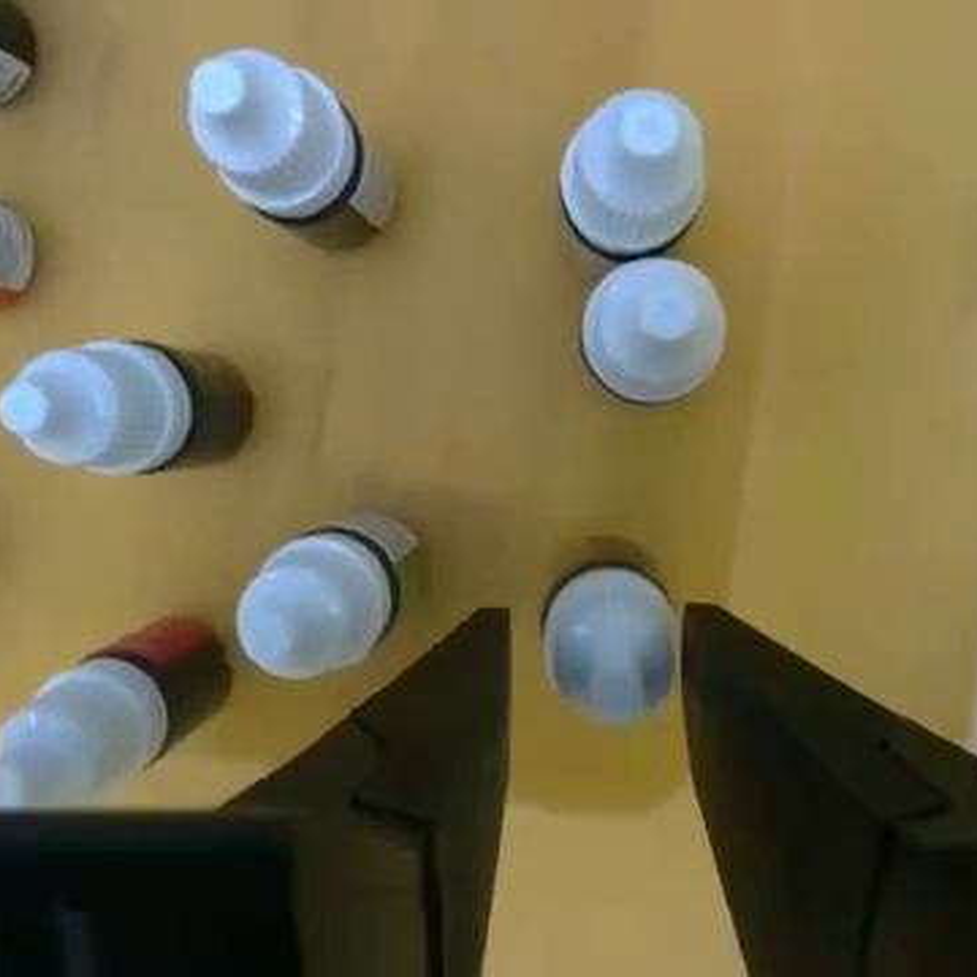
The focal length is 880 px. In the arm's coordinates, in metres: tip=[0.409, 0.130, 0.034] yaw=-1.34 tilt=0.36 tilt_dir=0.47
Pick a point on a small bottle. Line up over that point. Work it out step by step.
Small bottle: pixel (278, 134)
Where the gripper would land: (602, 650)
Offset right in the image ≈ -0.038 m
Offset up in the image ≈ 0.063 m
Image right, in the arm's axes = (cos(yaw), sin(yaw)) = (cos(-1.34), sin(-1.34)) = (0.229, -0.973)
Image up, in the arm's axes = (-sin(yaw), cos(yaw)) = (0.973, 0.229)
Move = offset right × image right + offset up × image up = -0.038 × (0.229, -0.973) + 0.063 × (0.973, 0.229) = (0.053, 0.051) m
New position = tip + move = (0.409, 0.130) + (0.053, 0.051) = (0.462, 0.181) m
Distance to move = √(0.053² + 0.051²) = 0.074 m
Lined up already (within 0.02 m)? 0.074 ≥ 0.02, so no
